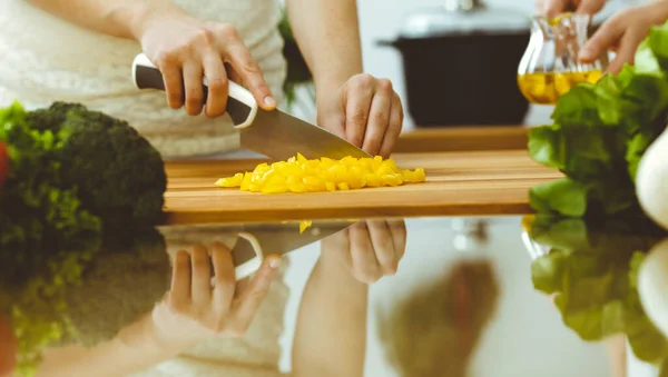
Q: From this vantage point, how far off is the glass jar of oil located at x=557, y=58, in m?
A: 1.641 m
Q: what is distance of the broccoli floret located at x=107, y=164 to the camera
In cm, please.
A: 124.0 cm
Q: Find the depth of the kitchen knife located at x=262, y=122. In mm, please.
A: 1518 mm
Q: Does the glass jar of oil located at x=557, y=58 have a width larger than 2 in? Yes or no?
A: yes
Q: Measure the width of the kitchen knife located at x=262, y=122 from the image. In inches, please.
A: 1.7 in
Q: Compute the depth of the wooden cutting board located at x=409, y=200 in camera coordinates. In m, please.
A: 1.321 m
